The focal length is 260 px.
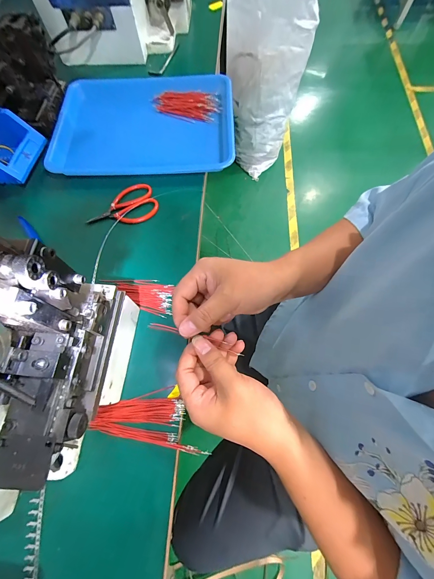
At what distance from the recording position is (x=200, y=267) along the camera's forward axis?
27.3 centimetres

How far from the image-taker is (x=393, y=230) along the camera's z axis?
250 millimetres

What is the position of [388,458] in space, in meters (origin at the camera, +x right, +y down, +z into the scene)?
(0.149, 0.147, 0.225)

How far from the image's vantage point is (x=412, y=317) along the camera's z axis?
0.209 meters

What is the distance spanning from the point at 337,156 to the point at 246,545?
1618 millimetres

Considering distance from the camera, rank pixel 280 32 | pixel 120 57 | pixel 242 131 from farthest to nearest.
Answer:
1. pixel 242 131
2. pixel 280 32
3. pixel 120 57

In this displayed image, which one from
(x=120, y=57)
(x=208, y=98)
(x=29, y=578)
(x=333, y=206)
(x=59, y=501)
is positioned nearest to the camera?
(x=29, y=578)

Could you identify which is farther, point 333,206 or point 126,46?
point 333,206

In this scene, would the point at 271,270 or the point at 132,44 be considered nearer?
the point at 271,270

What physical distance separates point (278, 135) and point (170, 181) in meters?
1.037

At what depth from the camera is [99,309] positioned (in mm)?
265

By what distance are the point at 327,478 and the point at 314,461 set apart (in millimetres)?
24

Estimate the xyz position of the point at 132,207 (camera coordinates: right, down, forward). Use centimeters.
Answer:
(-14.1, -13.7, 43.1)

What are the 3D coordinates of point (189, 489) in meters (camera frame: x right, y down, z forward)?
(-0.054, 0.391, 0.504)

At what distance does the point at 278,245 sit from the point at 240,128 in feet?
1.899

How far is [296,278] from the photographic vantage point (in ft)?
0.951

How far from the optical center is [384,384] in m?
0.233

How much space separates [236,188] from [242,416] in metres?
1.297

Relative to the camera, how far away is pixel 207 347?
267 mm

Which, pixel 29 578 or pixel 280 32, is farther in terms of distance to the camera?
pixel 280 32

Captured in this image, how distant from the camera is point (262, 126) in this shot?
118.6 cm

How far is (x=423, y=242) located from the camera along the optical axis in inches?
8.32

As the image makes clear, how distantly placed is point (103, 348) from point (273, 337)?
0.291 metres
